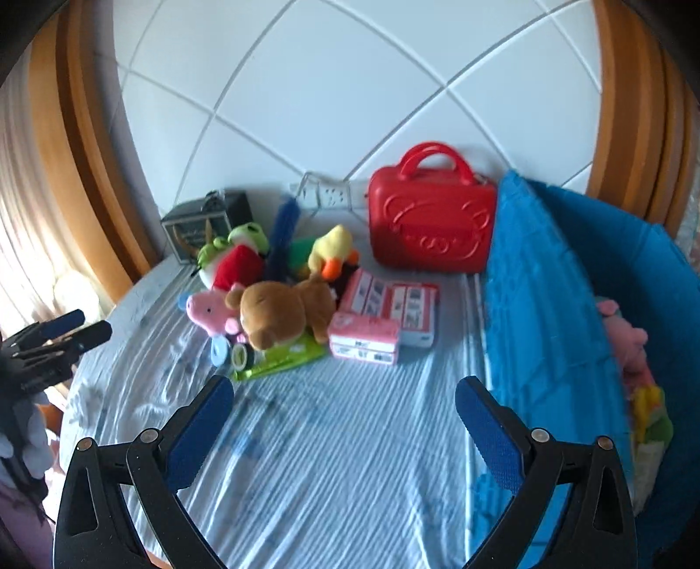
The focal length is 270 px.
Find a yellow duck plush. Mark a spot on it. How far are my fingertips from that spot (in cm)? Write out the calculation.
Where the fingertips would meet: pixel (347, 373), depth: about 12.9 cm
Yellow duck plush: pixel (331, 250), depth: about 52.7 cm
Forward = object depth - fingertip depth = 52.7 - 12.9 = 39.8 cm
Right of the fingertips: about -2.7 cm
Down from the fingertips: about -13.2 cm
Distance = sqrt(forward^2 + right^2 + down^2) = sqrt(39.8^2 + (-2.7)^2 + (-13.2)^2) = 42.0 cm
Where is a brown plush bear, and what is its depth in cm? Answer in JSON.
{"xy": [275, 310], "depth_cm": 41.3}
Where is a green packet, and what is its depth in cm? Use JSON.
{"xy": [280, 358], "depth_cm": 47.4}
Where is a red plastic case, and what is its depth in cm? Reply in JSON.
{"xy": [431, 218], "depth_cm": 52.4}
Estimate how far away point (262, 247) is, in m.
0.653
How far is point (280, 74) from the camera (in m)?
0.469
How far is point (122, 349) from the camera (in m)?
0.540
